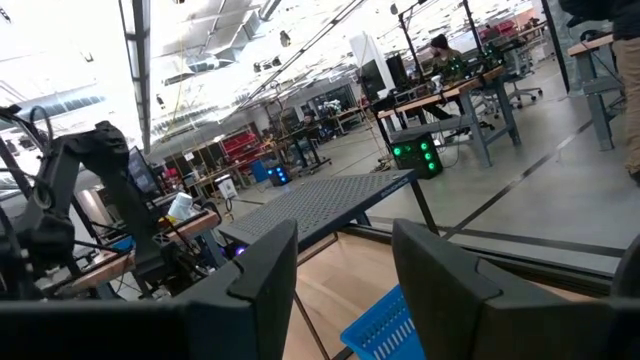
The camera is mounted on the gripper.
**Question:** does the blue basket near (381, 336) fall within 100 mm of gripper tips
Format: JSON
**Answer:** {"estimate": false}

